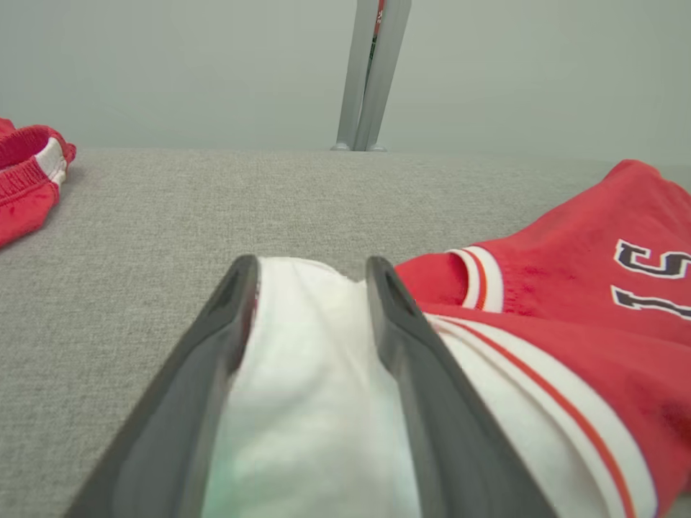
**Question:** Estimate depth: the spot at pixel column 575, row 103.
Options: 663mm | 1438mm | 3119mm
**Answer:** 663mm

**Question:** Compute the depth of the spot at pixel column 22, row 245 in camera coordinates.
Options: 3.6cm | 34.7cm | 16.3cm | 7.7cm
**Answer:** 16.3cm

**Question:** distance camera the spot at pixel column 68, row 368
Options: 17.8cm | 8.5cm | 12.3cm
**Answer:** 12.3cm

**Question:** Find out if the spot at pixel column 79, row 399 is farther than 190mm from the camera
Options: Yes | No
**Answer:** No

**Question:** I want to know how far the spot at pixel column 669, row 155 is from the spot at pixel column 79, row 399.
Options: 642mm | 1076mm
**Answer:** 1076mm

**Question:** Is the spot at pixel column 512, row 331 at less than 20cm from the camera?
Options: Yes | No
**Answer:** Yes

